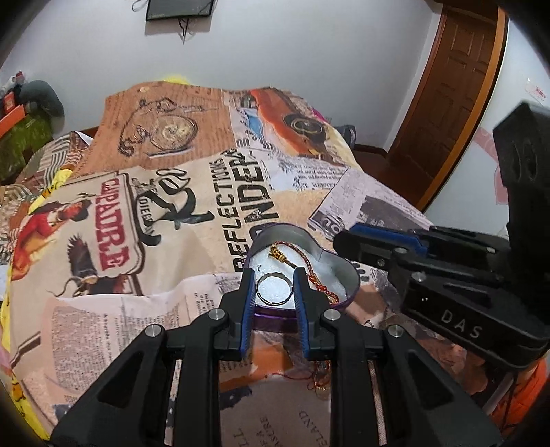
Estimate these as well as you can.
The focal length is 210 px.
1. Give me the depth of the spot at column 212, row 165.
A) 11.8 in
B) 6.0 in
A) 11.8 in
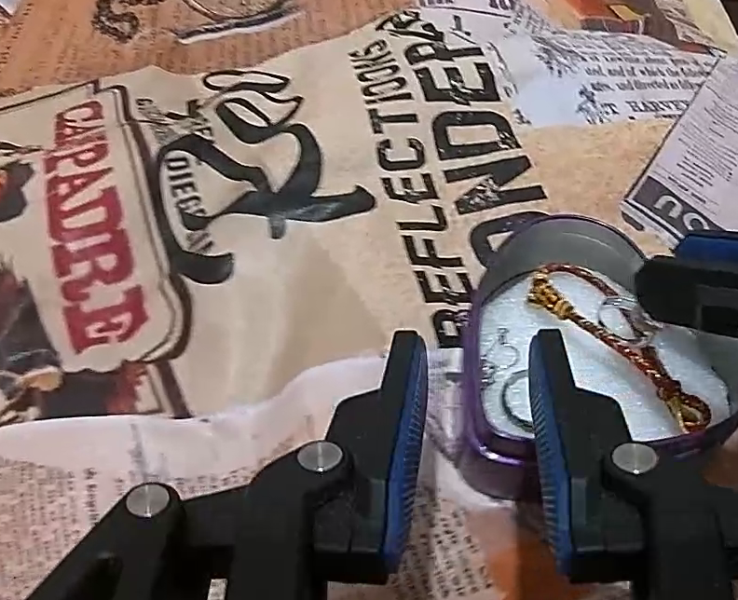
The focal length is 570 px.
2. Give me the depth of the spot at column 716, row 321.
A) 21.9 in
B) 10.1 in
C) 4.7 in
C) 4.7 in
